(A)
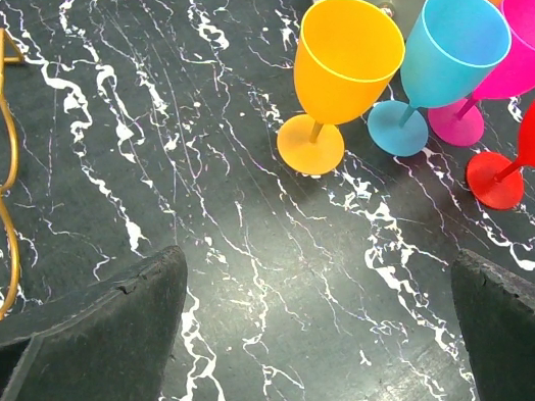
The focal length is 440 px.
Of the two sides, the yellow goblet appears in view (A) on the right.
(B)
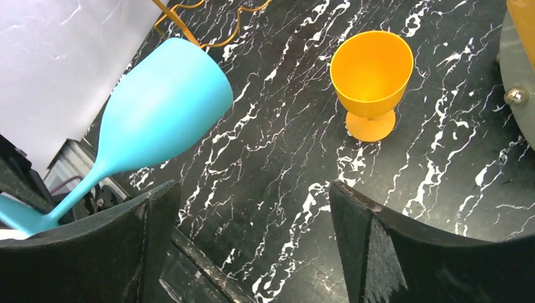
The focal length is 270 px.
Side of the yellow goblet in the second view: right.
